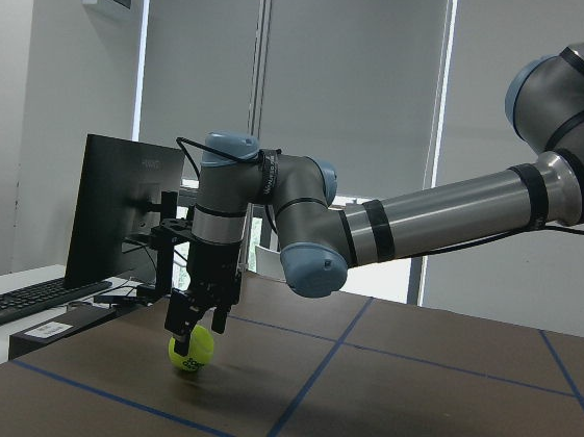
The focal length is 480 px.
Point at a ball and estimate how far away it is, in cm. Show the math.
Location: (202, 343)
Endpoints: (170, 360), (212, 340)
Apparent span = √((212 − 170)² + (360 − 340)²) = 47 px
True span ≈ 6.8 cm
Distance from the camera = focal length × true span / apparent span = 480 × 6.8 / 47 = 69.4 cm
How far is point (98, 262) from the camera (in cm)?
105.1
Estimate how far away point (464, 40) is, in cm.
227.4
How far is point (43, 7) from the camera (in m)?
2.19
